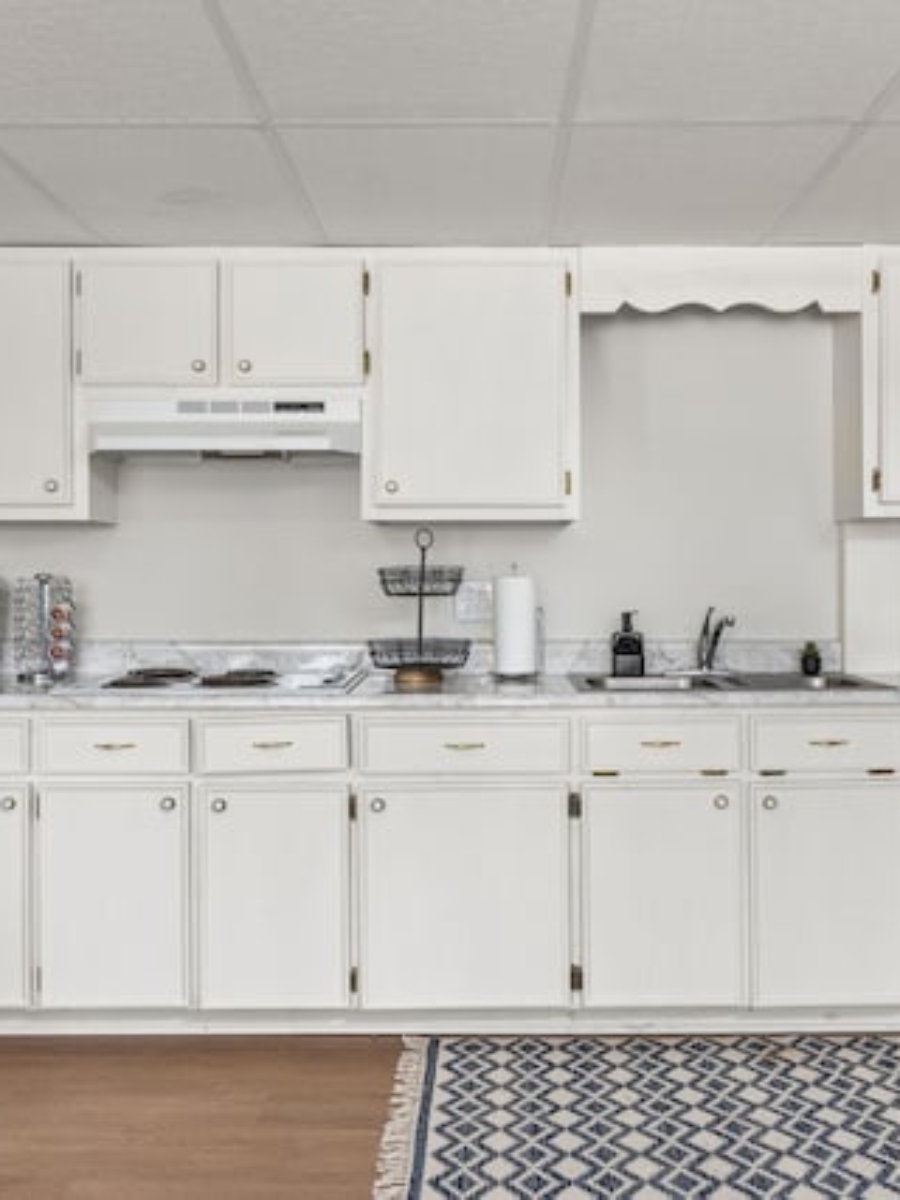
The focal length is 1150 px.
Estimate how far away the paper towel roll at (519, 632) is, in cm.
360.2
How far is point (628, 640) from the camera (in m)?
3.715
